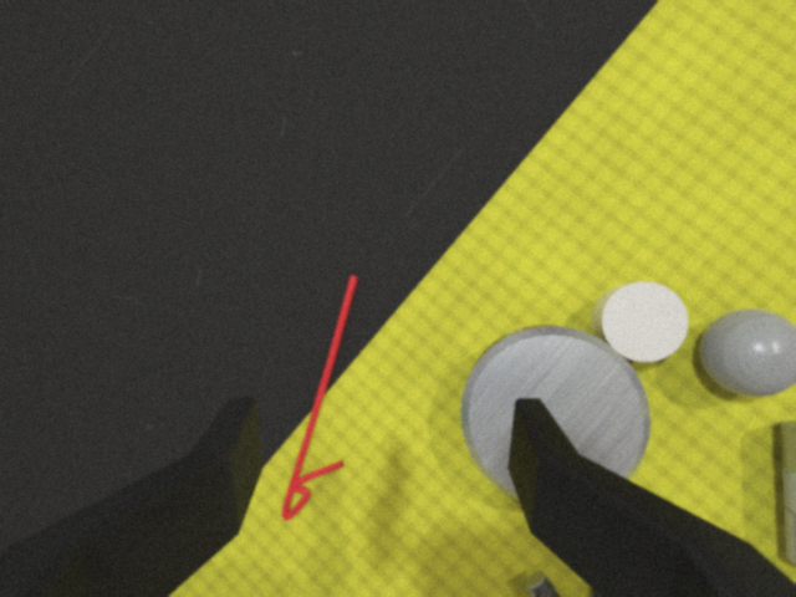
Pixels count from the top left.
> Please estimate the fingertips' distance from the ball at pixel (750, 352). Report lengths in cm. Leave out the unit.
17.3
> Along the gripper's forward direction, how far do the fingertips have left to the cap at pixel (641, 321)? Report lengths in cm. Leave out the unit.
10.2
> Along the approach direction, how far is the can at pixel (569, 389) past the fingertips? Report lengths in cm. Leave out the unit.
8.9
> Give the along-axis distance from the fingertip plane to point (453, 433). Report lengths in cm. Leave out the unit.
12.1
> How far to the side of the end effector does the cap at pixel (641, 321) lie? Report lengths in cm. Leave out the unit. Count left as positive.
-11.8
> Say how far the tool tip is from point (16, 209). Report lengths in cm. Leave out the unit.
33.8
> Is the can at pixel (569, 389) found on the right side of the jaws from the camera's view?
Yes
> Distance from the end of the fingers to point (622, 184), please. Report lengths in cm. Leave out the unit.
19.9
